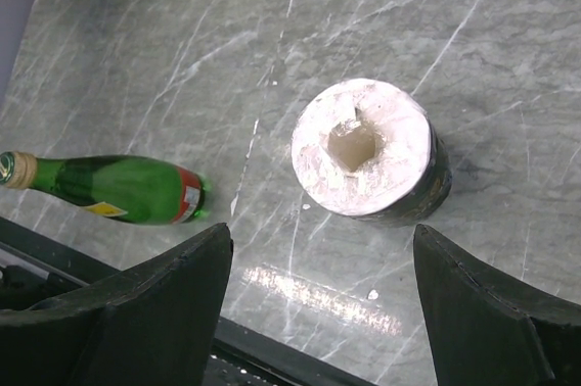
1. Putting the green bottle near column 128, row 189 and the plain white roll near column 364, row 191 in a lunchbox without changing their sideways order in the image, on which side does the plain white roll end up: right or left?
right
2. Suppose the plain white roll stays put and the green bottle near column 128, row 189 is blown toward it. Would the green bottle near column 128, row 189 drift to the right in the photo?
yes
